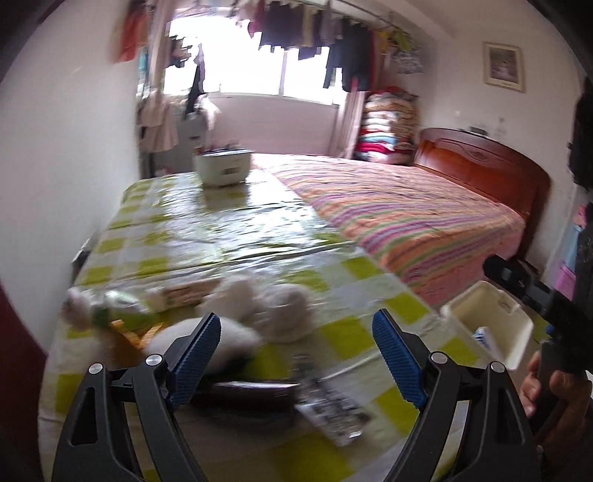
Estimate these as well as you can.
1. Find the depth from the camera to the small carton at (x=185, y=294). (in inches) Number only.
10.0
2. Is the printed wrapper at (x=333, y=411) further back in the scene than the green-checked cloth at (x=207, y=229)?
No.
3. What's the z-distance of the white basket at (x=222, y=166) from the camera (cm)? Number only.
67.9
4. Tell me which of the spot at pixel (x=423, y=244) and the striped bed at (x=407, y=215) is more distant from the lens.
striped bed at (x=407, y=215)
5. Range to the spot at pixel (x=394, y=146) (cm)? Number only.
228.6
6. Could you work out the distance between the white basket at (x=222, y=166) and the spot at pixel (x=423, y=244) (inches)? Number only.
25.2
